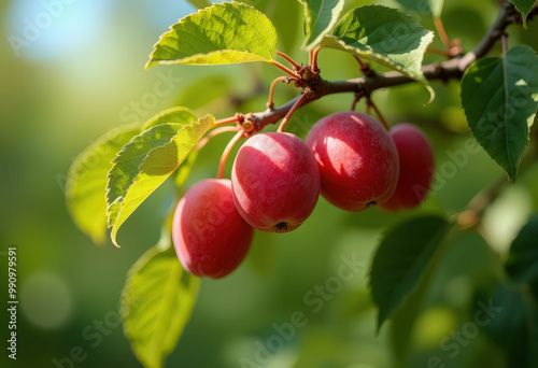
Measured across, the apple stem at (228, 153) comes to 3 mm.
To fit around the red apple at (275, 182), the fingers should spread 35 mm.
The longest visible dimension of the green leaf at (149, 166) is 57 mm.
The estimated length of the apple cluster is 113 mm.
